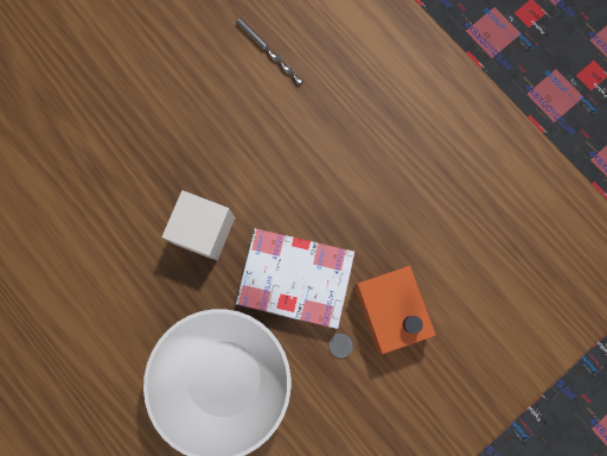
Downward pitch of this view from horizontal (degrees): 81°
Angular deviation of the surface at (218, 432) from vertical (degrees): 44°
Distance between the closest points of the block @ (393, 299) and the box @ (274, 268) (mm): 7 mm
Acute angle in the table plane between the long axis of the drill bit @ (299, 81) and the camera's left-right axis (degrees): 46°
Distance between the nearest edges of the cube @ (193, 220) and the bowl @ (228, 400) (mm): 44 mm
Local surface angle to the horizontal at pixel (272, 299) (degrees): 0°
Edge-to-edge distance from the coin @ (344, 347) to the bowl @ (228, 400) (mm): 47 mm
